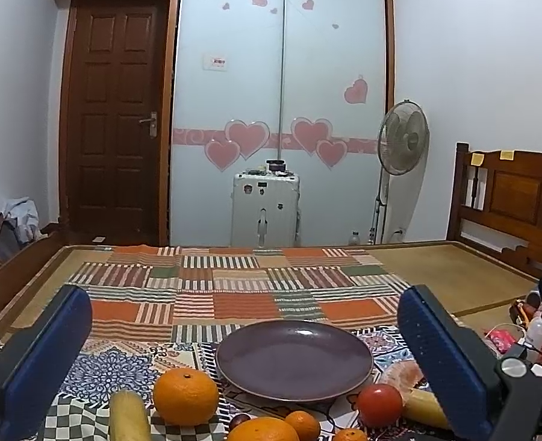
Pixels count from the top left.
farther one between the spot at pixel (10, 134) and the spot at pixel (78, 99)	the spot at pixel (78, 99)
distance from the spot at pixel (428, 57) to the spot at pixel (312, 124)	0.9 metres
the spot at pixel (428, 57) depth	2.0 metres
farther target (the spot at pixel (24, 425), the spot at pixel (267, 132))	the spot at pixel (267, 132)
